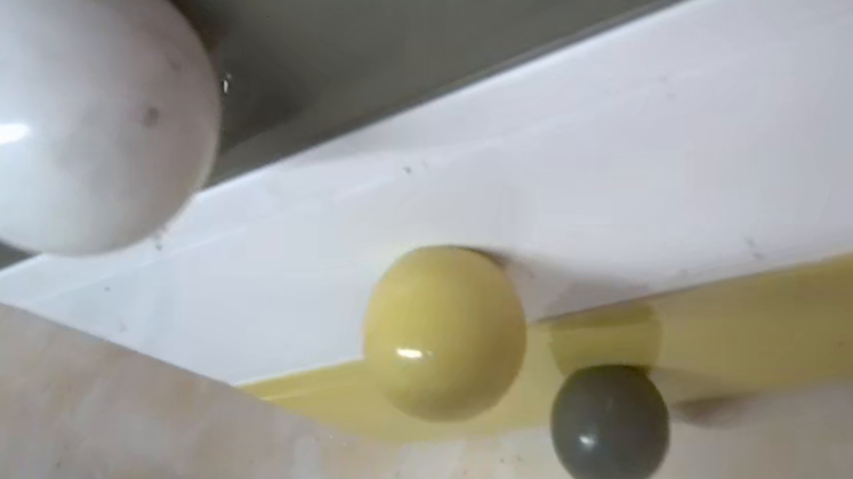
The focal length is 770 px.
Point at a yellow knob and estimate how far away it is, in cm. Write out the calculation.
Pixel: (447, 321)
Endpoints: (363, 334), (525, 334)
Size in pixels = 525 - 363 = 162 px
Real size ≈ 2.7 cm
Depth = focal length × real size / size in pixels = 770 × 2.7 / 162 = 12.8 cm
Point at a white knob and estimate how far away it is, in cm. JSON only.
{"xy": [66, 97], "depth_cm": 7.2}
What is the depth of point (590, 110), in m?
0.099
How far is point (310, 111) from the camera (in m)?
0.101
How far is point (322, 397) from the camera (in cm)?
21.2
